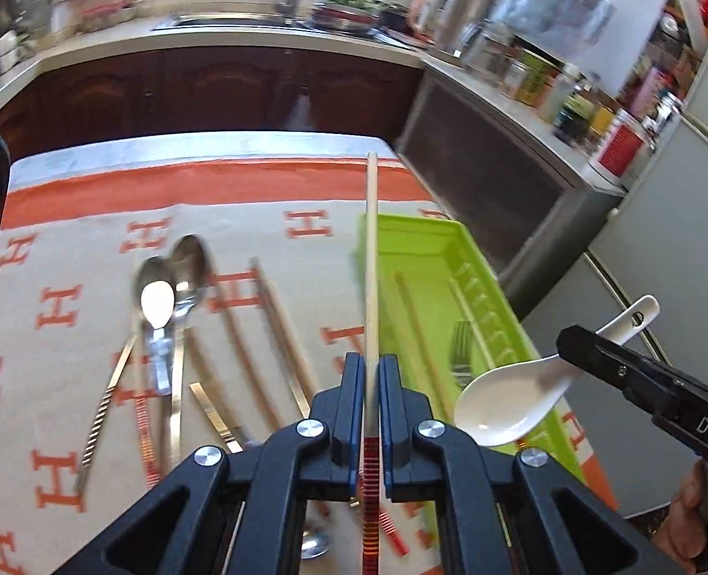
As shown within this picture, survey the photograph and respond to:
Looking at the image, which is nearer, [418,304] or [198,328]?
[198,328]

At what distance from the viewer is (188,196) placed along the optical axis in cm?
34.2

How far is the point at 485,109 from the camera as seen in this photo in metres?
0.65

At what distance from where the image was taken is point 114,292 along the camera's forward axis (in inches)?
9.61

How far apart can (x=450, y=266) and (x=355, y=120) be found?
0.74 metres

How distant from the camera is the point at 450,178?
82.2cm

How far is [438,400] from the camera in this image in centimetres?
25.9

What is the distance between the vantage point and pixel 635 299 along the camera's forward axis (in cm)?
43.6

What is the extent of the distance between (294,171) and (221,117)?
53.0cm

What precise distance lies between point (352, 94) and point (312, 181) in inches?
23.89

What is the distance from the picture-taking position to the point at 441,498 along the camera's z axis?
6.8 centimetres

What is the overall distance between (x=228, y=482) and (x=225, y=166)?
40.7 centimetres

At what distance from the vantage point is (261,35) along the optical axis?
0.61 m

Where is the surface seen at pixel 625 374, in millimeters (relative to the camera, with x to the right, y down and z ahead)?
(121, 41, 109)

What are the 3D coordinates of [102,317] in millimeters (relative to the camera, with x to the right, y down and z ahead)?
(-217, 29, 227)

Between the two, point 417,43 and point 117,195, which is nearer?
point 117,195

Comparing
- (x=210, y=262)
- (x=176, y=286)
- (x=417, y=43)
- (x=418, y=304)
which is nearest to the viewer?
(x=176, y=286)

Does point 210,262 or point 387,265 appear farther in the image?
point 387,265

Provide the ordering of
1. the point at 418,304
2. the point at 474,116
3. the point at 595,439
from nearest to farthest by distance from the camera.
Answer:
the point at 418,304 < the point at 595,439 < the point at 474,116

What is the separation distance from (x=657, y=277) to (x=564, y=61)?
71.4cm

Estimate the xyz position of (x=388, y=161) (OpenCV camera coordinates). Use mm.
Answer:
(54, -199, 500)

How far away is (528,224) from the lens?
629mm

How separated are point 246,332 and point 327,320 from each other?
0.07m
